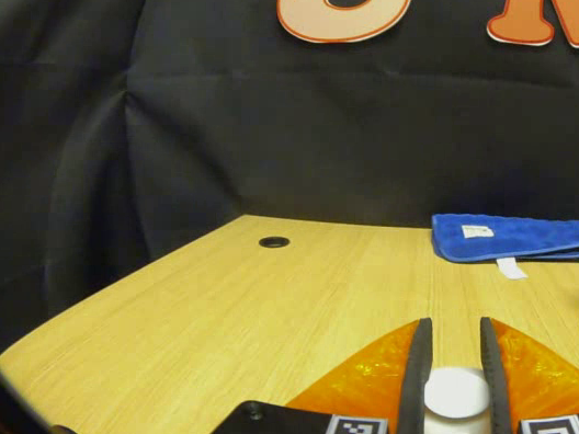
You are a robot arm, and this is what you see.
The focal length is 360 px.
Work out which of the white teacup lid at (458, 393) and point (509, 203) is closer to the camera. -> the white teacup lid at (458, 393)
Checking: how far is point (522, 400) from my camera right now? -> 7.3 cm
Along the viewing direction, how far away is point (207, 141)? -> 74.7 cm
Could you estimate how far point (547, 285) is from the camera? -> 38.2 cm
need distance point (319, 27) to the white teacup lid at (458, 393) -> 67.8 cm
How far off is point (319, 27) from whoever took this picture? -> 58.3 cm
